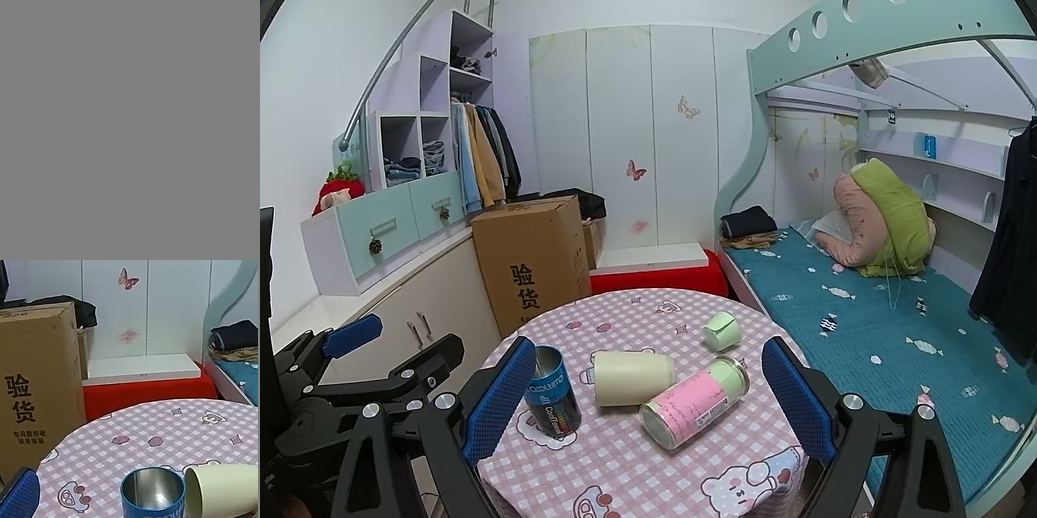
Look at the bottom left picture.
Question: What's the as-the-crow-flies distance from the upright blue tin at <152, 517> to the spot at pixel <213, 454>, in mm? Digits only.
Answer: 276

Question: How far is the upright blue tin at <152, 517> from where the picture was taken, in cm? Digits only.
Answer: 26.9

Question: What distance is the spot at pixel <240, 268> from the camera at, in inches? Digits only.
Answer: 67.8

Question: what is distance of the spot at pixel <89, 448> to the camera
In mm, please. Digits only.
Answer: 551

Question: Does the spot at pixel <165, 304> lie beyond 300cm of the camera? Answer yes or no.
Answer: No

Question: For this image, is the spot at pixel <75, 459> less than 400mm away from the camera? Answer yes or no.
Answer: No

